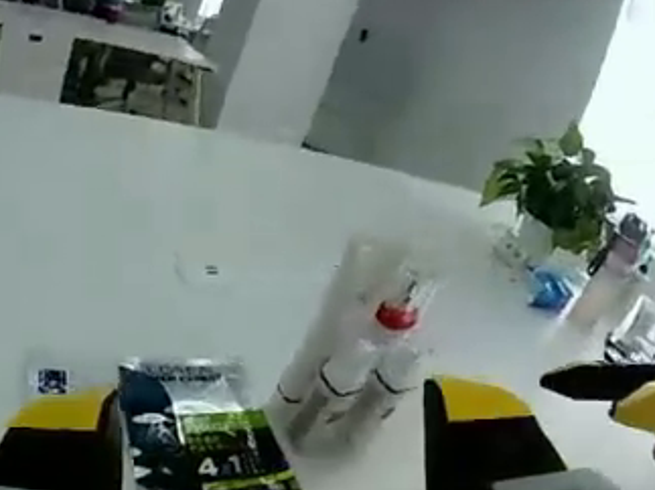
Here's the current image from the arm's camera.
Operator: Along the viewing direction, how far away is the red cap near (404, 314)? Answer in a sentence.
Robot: I'd say 0.33 m.
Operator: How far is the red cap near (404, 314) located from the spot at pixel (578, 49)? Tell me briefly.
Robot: About 2.55 m.
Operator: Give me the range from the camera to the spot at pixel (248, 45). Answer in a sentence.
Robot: I'd say 2.38 m.
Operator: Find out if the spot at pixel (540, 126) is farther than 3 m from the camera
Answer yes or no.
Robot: No
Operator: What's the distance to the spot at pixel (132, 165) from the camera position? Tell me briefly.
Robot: Approximately 0.66 m.
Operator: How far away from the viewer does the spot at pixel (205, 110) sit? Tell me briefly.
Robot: 2.69 m, roughly.
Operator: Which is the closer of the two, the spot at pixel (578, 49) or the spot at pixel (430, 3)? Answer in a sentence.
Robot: It looks like the spot at pixel (578, 49) is nearer.
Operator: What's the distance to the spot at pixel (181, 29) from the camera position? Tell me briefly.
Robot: Roughly 4.10 m from the viewpoint.
